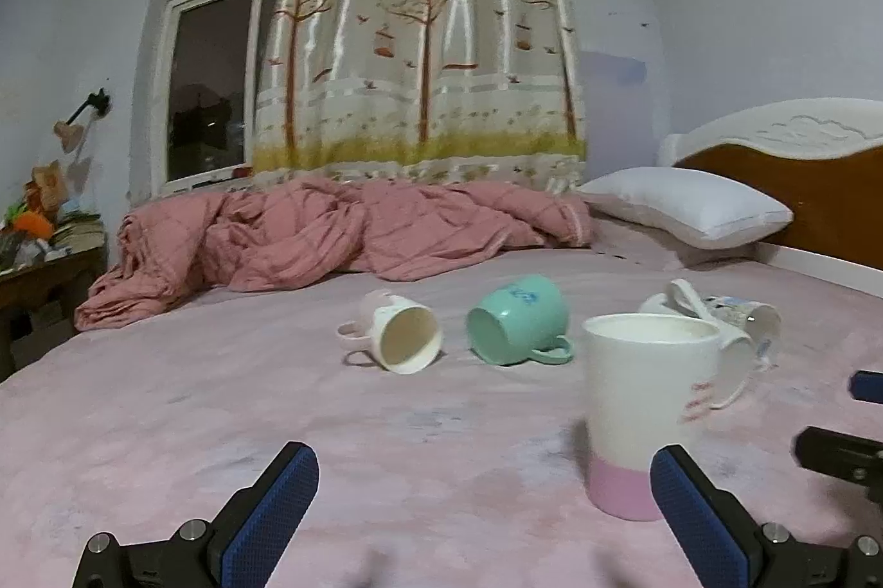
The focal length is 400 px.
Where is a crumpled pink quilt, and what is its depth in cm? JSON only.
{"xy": [330, 237], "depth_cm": 93.5}
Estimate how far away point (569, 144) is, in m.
1.28
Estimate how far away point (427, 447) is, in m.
0.28
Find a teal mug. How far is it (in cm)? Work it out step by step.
Location: (519, 321)
Edge pixels: (466, 329), (569, 317)
Size in pixels = sqrt((569 - 466)^2 + (329 - 317)^2) = 104 px
Physical size ≈ 11.8 cm
Distance = focal length * physical size / size in pixels = 400 * 11.8 / 104 = 45.4 cm
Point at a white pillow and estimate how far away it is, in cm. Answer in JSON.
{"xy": [689, 205], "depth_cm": 84.3}
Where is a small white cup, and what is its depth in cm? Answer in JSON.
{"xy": [400, 330], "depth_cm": 43.2}
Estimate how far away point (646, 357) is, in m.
0.17
